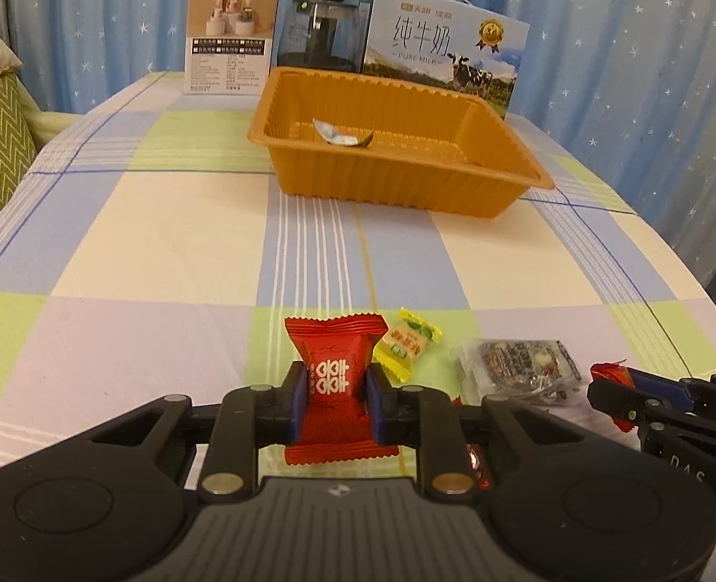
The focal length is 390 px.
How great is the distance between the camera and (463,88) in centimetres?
58.6

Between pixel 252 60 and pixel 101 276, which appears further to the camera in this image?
pixel 252 60

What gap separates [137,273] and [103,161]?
194 millimetres

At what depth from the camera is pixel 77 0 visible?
0.675 meters

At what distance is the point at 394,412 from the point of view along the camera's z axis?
3.96 inches

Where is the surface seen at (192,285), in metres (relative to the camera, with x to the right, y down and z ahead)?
(-0.109, -0.003, 0.244)

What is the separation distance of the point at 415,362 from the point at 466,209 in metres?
0.193

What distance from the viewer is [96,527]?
4.2 cm

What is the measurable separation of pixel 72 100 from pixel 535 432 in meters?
1.394

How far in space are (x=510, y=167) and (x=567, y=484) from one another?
38.1cm

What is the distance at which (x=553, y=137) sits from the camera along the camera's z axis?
2.659 feet

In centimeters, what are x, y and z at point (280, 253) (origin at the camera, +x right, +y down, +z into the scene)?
(-5.7, -2.7, 28.3)

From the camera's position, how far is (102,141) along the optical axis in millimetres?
363

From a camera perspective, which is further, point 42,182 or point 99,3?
point 99,3

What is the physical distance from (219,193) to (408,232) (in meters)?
0.170

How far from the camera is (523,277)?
1.040 ft

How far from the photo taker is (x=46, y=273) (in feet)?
0.722

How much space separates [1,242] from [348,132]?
0.398 meters

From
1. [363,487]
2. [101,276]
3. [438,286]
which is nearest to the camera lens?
[363,487]

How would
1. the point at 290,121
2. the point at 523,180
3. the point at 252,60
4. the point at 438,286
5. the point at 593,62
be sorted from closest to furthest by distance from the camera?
the point at 438,286 < the point at 523,180 < the point at 290,121 < the point at 252,60 < the point at 593,62

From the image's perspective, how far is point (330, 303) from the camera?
257 millimetres

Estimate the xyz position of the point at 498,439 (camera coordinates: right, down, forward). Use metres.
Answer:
(0.032, 0.034, 0.081)

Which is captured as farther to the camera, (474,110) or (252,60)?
(252,60)
